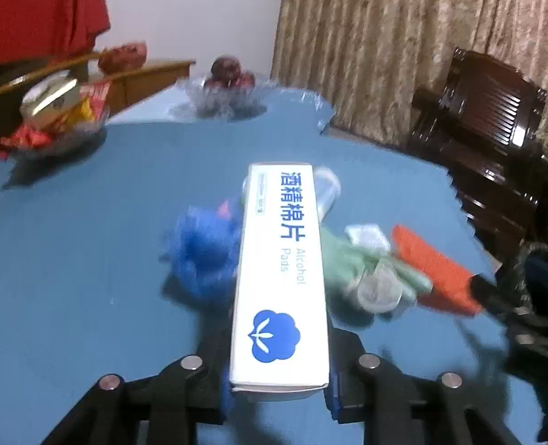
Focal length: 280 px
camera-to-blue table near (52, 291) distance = 21.9 cm
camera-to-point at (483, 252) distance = 33.8 cm
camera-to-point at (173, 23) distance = 140.4 cm
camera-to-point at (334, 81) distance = 208.9 cm
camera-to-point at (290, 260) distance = 10.1 cm
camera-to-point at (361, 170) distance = 47.2 cm
